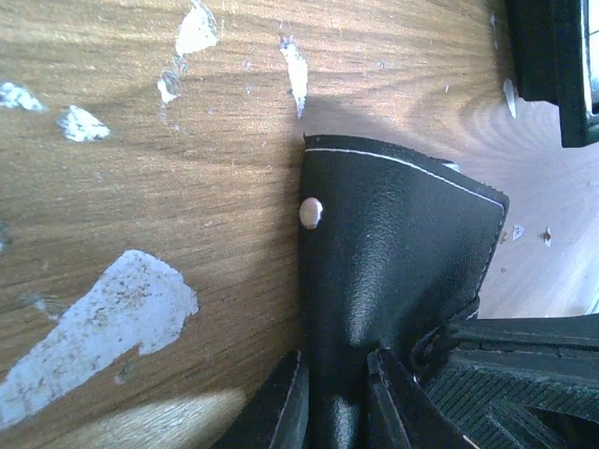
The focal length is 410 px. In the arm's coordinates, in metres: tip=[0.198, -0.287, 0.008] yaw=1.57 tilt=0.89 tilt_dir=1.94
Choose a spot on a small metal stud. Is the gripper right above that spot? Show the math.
Small metal stud: pixel (309, 208)
Spot straight below the gripper: (336, 375)
Error right in the picture ≈ -0.008 m
Error up in the picture ≈ 0.040 m
Picture right, in the arm's axes = (cos(yaw), sin(yaw)) = (cos(1.57), sin(1.57)) = (0.001, 1.000)
Picture up, in the arm's axes = (-sin(yaw), cos(yaw)) = (-1.000, 0.001)
Move = error right * picture right + error up * picture up = -0.008 * (0.001, 1.000) + 0.040 * (-1.000, 0.001) = (-0.040, -0.008) m
Target = tip + move = (0.198, -0.287) + (-0.040, -0.008) = (0.158, -0.295) m
Length of the move = sqrt((-0.040)^2 + (-0.008)^2) = 0.041 m
Lined up (within 0.02 m)? 0.041 >= 0.02, so no
